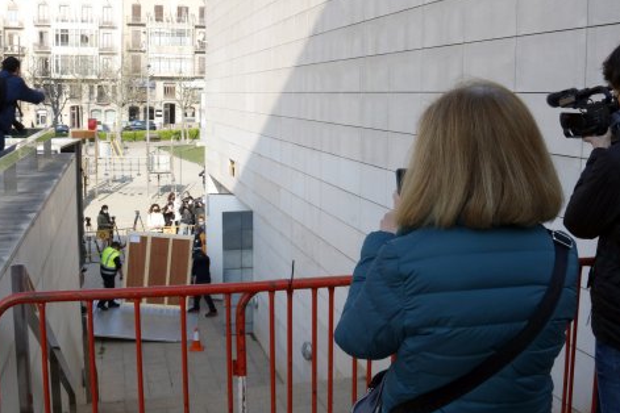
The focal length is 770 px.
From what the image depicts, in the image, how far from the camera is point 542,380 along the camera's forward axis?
7.16 feet

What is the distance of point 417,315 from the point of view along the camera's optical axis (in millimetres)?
2005

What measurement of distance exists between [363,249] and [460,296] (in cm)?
33

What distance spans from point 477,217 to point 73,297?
87.9 inches

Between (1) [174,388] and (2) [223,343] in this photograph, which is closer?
(1) [174,388]

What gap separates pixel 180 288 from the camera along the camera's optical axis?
12.5ft

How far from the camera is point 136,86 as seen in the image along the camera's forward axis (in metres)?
75.9

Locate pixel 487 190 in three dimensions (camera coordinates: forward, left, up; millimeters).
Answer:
(2028, -474, 44)

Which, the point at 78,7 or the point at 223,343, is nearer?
the point at 223,343

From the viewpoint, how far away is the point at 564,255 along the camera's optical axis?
2.16 meters

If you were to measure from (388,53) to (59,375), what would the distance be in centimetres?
677

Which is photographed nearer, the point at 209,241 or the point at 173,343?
the point at 173,343

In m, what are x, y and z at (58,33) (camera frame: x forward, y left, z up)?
(79.55, 25.87, 17.84)

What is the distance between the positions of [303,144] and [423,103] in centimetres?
610

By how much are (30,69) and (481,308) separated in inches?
3243

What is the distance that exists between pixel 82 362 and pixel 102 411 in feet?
14.5

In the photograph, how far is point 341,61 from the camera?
12204 millimetres

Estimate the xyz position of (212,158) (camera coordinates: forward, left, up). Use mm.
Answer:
(30780, 3886, 1924)

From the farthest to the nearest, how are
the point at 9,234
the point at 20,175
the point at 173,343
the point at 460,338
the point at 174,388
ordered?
the point at 173,343 > the point at 174,388 > the point at 20,175 > the point at 9,234 > the point at 460,338

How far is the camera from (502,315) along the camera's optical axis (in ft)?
6.67

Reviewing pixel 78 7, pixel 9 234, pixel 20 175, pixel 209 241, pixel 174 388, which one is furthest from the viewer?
pixel 78 7

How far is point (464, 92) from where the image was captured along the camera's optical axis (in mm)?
2151

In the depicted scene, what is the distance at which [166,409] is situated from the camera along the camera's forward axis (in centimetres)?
627
